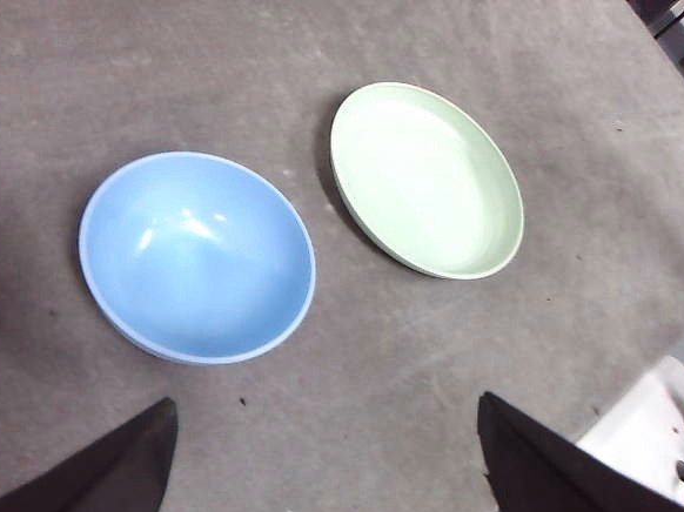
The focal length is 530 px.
The blue bowl at 199,263, relative to the gripper: left side or right side?
left

What is the projected distance from the fingertips to the blue bowl at 199,263 along the approach direction?
228 millimetres

To grab the green plate at 427,182, do I steer left or right?
right

how much further forward from the gripper tips to the green plate at 427,182
386 millimetres

